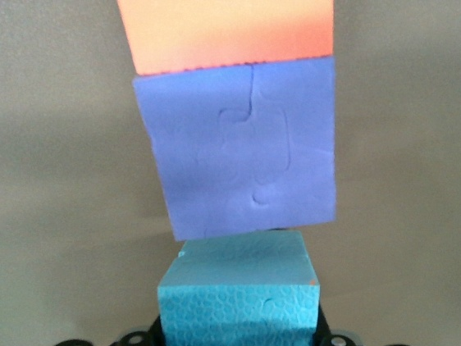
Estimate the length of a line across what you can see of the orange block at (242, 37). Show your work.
True span ≈ 5.8 cm
Endpoints: (127, 37), (332, 37)
Span in pixels = 332 - 127 = 205 px
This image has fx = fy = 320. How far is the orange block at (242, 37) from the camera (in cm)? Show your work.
Distance from the camera = focal length * true span / span in pixels = 320 * 5.8 / 205 = 9.1 cm
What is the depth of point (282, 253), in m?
0.139
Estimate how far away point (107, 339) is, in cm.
21.9
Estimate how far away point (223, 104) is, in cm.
9.8
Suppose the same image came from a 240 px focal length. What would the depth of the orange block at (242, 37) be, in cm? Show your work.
Distance from the camera = focal length * true span / span in pixels = 240 * 5.8 / 205 = 6.8 cm
